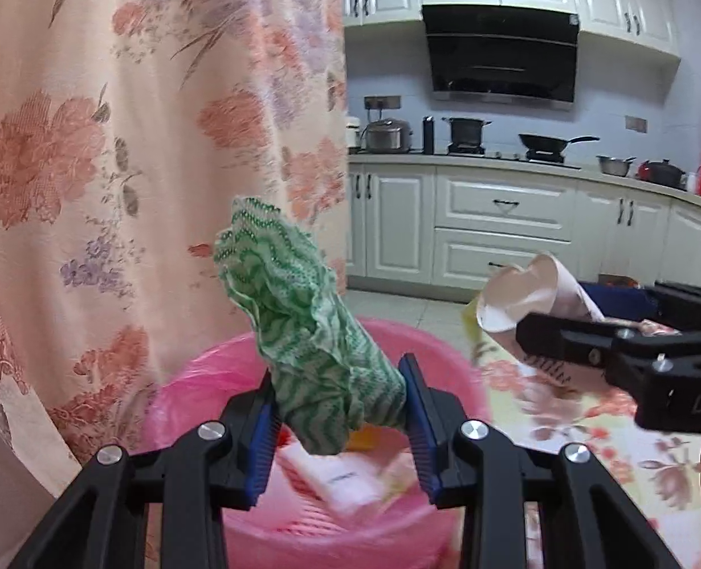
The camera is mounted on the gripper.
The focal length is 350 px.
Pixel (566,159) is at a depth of 67.8 in.
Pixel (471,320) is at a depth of 24.9 in.
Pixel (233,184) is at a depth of 14.2 in.
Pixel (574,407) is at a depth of 11.7 in.
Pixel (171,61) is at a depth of 10.6 in.
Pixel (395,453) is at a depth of 11.6 in.
